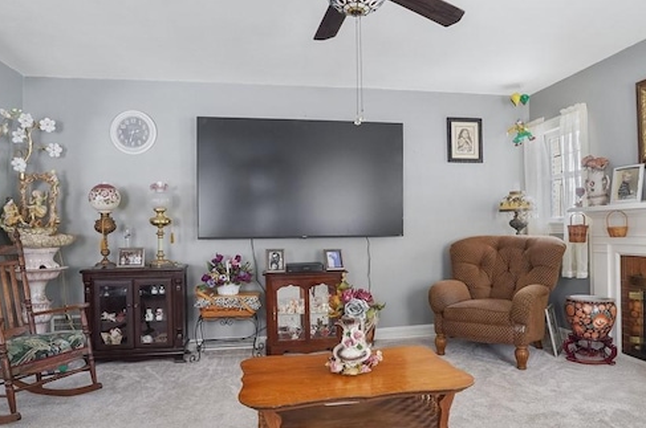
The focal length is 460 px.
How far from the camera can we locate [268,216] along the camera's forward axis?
13.5 ft

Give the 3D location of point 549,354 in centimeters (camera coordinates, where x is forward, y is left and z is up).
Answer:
(371, -187, -116)

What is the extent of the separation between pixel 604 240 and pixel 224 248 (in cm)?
328

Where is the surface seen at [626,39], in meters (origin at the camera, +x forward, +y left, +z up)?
(3.40, -2.28, 1.31)

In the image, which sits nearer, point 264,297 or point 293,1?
point 293,1

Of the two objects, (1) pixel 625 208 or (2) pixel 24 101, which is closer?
(1) pixel 625 208

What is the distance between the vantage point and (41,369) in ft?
9.04

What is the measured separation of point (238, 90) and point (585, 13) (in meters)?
2.90

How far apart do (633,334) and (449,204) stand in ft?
6.36

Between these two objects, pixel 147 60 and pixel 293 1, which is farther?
pixel 147 60

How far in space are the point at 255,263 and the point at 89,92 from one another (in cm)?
213

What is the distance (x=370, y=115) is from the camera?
15.0 ft

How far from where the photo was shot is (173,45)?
3508mm

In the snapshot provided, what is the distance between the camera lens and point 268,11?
296cm

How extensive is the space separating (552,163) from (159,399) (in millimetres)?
3975

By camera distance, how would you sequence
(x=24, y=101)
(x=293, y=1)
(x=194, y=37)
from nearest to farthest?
(x=293, y=1)
(x=194, y=37)
(x=24, y=101)

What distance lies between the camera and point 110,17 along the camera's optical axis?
10.0 feet

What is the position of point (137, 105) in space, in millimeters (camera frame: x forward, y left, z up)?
(4272, 1688, 987)

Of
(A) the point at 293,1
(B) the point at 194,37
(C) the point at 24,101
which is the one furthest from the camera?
(C) the point at 24,101

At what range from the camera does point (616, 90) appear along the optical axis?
3.67 metres

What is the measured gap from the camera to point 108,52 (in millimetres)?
3633

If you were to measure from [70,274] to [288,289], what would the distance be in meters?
1.96

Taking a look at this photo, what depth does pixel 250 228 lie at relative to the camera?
411cm
